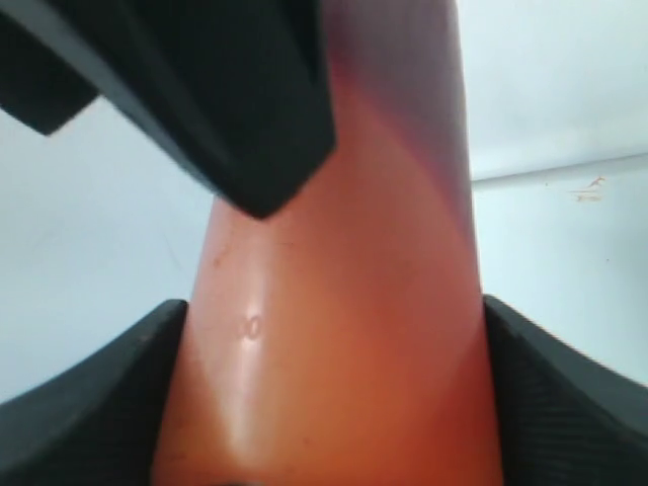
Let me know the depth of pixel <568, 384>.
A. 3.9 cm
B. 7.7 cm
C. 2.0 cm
B.
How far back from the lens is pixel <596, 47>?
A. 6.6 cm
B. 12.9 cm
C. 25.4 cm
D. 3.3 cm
C.
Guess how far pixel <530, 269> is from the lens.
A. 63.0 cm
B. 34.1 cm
B.
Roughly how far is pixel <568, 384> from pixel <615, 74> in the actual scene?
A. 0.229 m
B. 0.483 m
A.
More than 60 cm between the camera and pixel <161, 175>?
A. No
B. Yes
A.
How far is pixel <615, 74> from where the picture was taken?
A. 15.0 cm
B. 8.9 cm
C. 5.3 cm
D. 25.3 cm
D.
